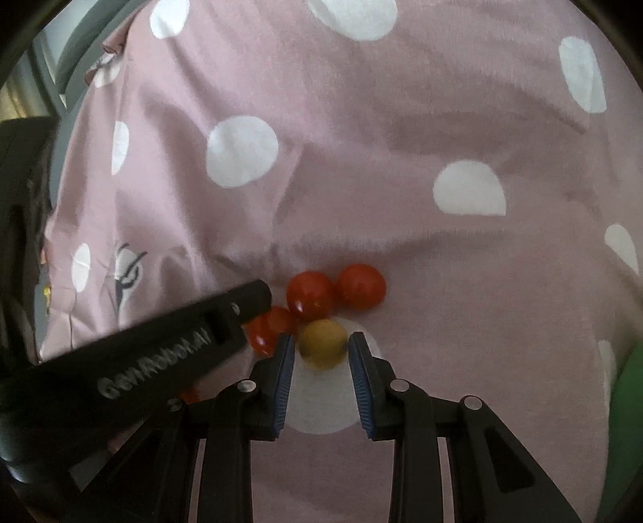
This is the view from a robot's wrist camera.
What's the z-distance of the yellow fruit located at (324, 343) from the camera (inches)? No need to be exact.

5 inches.

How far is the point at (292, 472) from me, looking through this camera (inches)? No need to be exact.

4 inches.

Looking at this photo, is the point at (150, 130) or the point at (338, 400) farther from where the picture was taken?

The point at (150, 130).

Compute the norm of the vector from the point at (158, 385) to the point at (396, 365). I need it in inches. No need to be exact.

5 inches.

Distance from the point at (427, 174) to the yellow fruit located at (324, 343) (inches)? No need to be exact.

6 inches.

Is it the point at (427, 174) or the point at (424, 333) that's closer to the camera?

The point at (424, 333).

